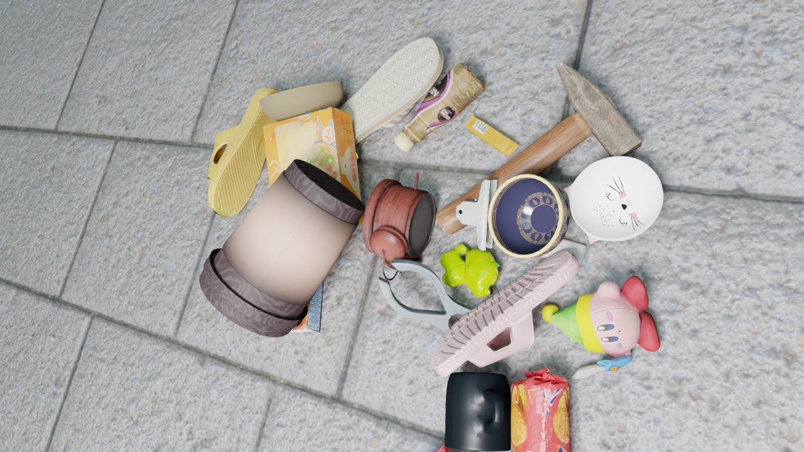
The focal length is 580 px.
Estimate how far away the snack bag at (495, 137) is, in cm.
89.7
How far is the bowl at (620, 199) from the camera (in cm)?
76.4
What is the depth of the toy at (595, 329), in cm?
73.4
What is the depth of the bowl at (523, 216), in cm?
78.9
